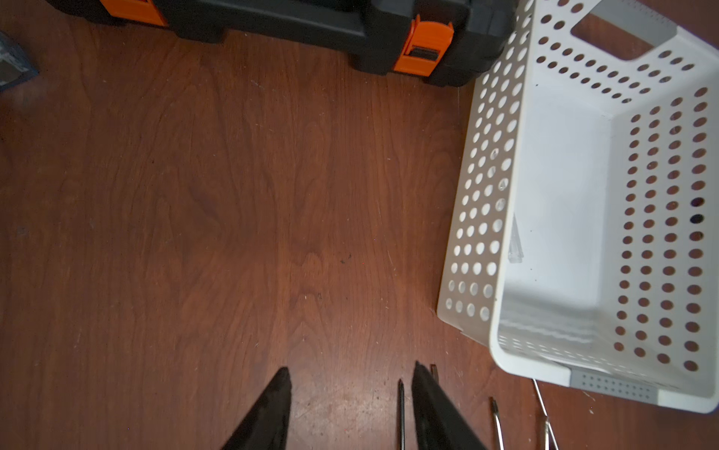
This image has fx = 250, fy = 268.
The estimated depth of point (524, 294) from the camera is 10.2 in.
The distance from point (186, 299) to point (390, 365) is 7.1 in.
Seen from the camera, point (516, 291) lies at a depth of 10.2 in.
Judging by eye, point (146, 212) is 7.9 in from the camera.
Between point (186, 299) and point (628, 119), the one that comes first in depth is point (186, 299).
